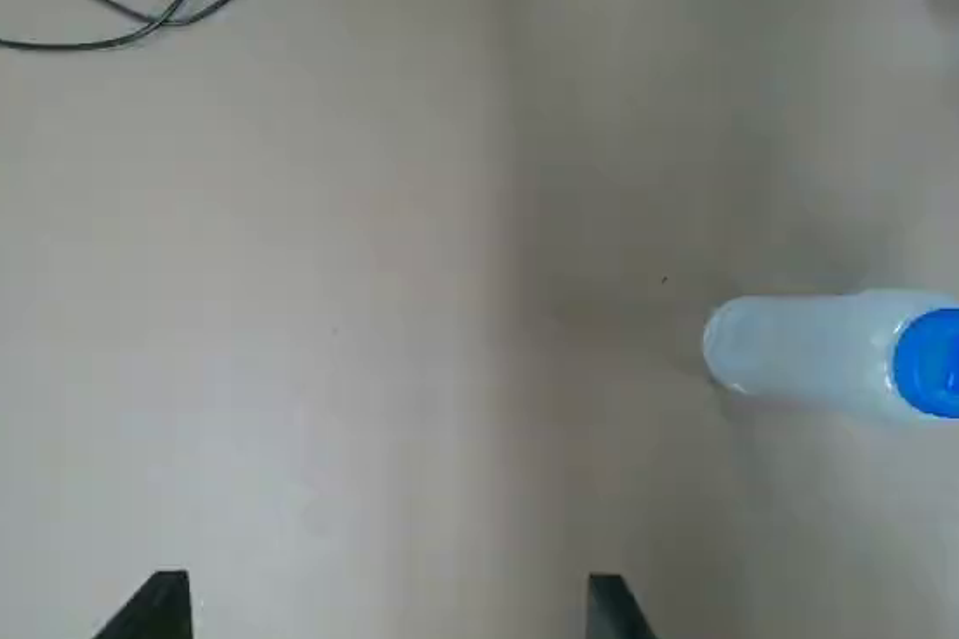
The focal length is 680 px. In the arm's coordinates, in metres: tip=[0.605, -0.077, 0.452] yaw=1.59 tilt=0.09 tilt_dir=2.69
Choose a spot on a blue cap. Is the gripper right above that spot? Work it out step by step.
Blue cap: at (937, 360)
Spot straight below the gripper: (408, 397)
Error right in the picture ≈ 0.286 m
Error up in the picture ≈ 0.045 m
Picture right, in the arm's axes = (cos(yaw), sin(yaw)) = (cos(1.59), sin(1.59)) = (-0.019, 1.000)
Picture up, in the arm's axes = (-sin(yaw), cos(yaw)) = (-1.000, -0.019)
Move = error right × picture right + error up × picture up = 0.286 × (-0.019, 1.000) + 0.045 × (-1.000, -0.019) = (-0.050, 0.285) m
Goal = tip + move = (0.605, -0.077) + (-0.050, 0.285) = (0.555, 0.208) m
Length of the move = √((-0.050)² + 0.285²) = 0.289 m
Lined up (within 0.02 m)? 0.289 ≥ 0.02, so no
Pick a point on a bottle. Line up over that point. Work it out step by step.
Bottle: at (895, 355)
Spot straight below the gripper: (408, 397)
Error right in the picture ≈ 0.276 m
Error up in the picture ≈ 0.047 m
Picture right, in the arm's axes = (cos(yaw), sin(yaw)) = (cos(1.59), sin(1.59)) = (-0.019, 1.000)
Picture up, in the arm's axes = (-sin(yaw), cos(yaw)) = (-1.000, -0.019)
Move = error right × picture right + error up × picture up = 0.276 × (-0.019, 1.000) + 0.047 × (-1.000, -0.019) = (-0.052, 0.275) m
Goal = tip + move = (0.605, -0.077) + (-0.052, 0.275) = (0.553, 0.198) m
Length of the move = √((-0.052)² + 0.275²) = 0.280 m
Lined up already (within 0.02 m)? 0.280 ≥ 0.02, so no
